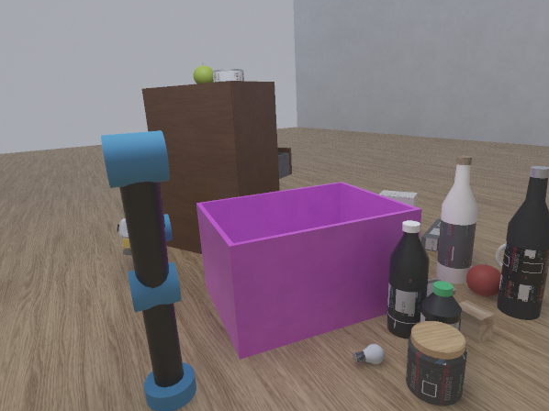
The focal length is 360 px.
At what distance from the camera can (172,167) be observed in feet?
3.58

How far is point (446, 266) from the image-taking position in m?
0.87

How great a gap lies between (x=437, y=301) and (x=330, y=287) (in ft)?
0.62

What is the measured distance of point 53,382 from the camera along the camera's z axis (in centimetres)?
62.6

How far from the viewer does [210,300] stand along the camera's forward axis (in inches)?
33.74

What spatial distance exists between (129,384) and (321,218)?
596 millimetres

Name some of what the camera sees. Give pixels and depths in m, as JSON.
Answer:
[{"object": "bottle", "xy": [407, 282], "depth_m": 0.653}, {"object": "can", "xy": [228, 75], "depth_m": 0.975}, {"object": "jar", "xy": [436, 362], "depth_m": 0.511}]

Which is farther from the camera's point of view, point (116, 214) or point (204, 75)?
point (116, 214)

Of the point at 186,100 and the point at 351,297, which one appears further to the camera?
the point at 186,100

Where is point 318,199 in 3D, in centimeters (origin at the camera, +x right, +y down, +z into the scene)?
(11.7, -1.6, 97.5)

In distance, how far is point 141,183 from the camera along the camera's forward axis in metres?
0.41

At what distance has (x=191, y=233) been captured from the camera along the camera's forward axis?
1.12 meters

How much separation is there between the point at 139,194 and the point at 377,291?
1.714 feet

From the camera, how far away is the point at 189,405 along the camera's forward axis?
0.56 meters

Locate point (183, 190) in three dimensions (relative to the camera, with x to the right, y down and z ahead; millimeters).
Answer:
(-273, -45, 1091)

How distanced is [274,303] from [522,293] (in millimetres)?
491

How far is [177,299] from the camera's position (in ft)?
1.72
